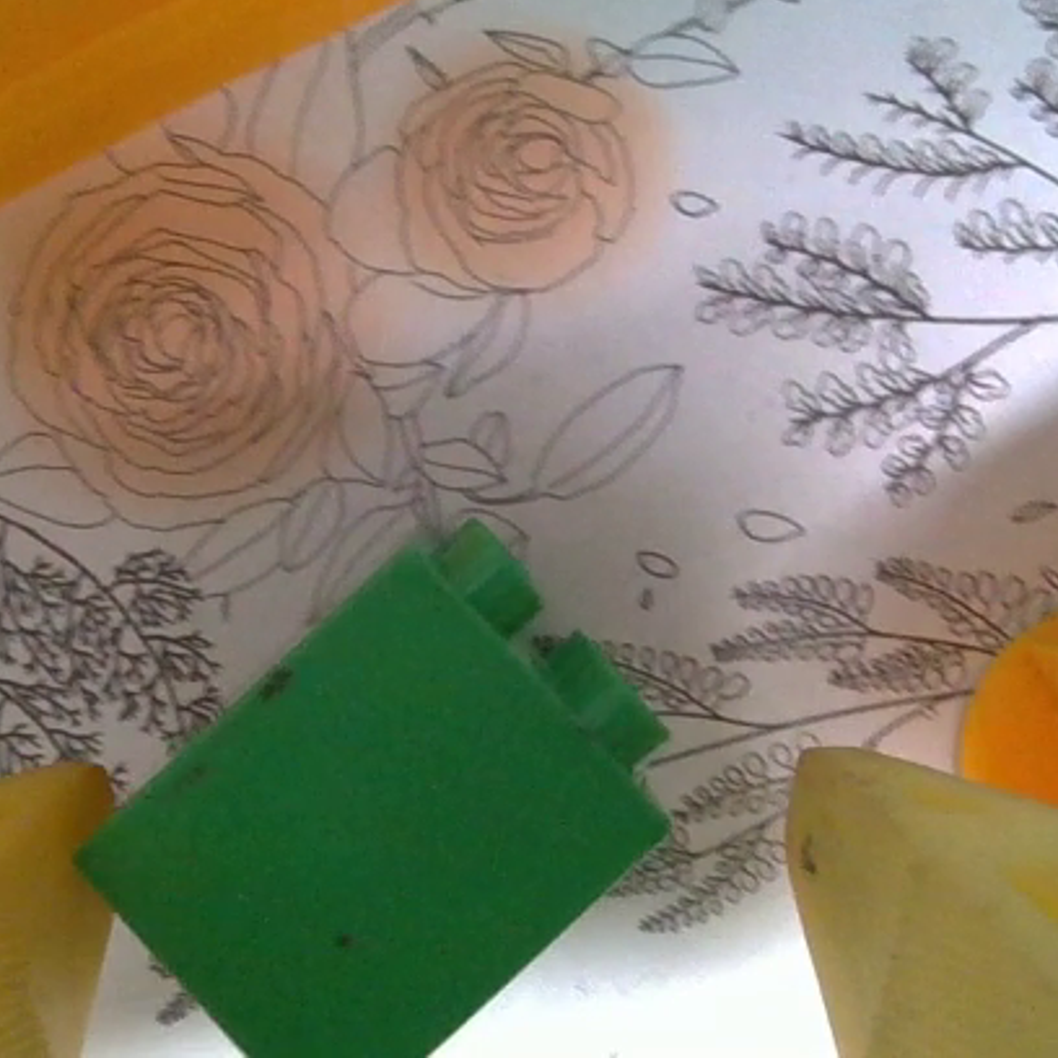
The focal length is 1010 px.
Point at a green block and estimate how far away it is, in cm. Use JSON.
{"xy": [374, 851], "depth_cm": 8.4}
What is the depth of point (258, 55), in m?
0.09
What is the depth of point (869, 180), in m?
0.11
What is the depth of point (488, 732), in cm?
8.5
